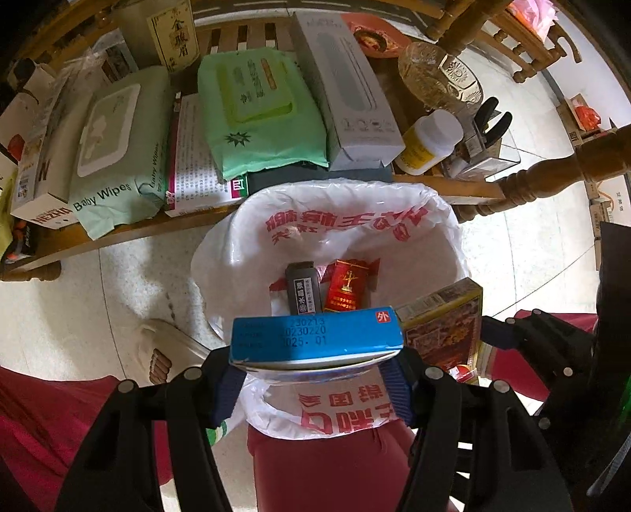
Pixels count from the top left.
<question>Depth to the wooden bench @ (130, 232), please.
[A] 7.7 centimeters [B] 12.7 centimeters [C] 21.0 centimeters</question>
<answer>[C] 21.0 centimeters</answer>
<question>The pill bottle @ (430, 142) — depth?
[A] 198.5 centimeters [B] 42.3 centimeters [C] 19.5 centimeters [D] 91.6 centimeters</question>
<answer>[C] 19.5 centimeters</answer>
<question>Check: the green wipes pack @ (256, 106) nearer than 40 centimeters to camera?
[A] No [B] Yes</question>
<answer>[B] Yes</answer>
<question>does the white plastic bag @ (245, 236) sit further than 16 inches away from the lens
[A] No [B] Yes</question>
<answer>[A] No</answer>
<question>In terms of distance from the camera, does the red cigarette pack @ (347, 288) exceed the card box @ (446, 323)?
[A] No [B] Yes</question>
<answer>[B] Yes</answer>
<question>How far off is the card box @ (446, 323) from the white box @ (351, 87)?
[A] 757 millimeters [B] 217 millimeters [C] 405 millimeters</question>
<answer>[B] 217 millimeters</answer>
